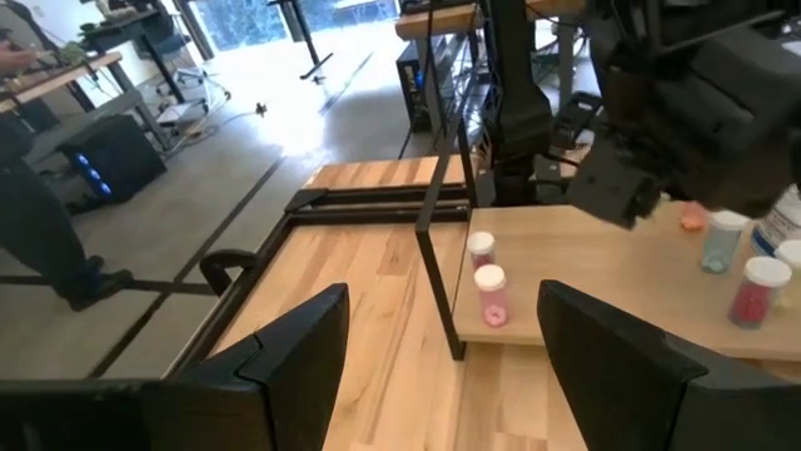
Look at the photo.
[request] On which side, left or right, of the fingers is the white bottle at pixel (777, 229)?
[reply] Right.
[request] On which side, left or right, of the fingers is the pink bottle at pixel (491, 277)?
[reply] Right.
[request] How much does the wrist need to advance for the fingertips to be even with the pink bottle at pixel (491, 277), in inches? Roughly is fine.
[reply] 9 in.
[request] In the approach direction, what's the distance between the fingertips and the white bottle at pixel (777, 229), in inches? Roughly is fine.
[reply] 9 in.
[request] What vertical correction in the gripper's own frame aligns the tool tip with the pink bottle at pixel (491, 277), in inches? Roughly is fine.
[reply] Down: 4 in.
